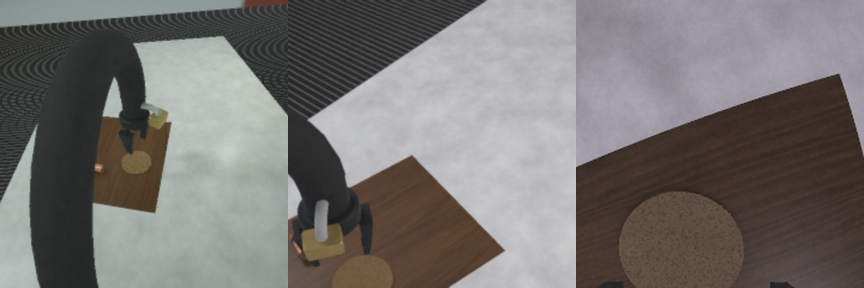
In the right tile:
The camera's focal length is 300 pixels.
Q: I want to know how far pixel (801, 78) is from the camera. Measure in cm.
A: About 22.1 cm.
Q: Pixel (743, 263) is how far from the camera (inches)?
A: About 8.9 in.
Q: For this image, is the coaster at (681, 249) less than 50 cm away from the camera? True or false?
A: True.
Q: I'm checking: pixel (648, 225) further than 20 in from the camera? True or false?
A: False.
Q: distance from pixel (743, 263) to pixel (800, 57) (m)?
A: About 0.165 m.
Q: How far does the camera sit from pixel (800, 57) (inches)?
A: About 8.7 in.
